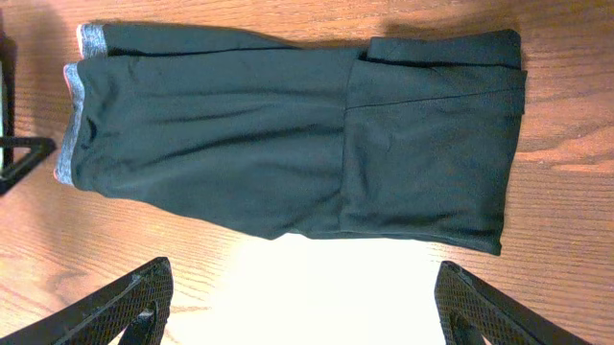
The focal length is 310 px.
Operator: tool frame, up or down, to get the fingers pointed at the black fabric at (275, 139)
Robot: down
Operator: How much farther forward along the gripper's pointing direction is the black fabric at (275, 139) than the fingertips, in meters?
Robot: 0.216 m
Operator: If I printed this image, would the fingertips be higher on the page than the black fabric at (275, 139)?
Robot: no
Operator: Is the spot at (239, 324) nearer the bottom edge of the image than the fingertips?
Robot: yes
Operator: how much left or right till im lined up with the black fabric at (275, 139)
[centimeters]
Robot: 2.9 cm to the left
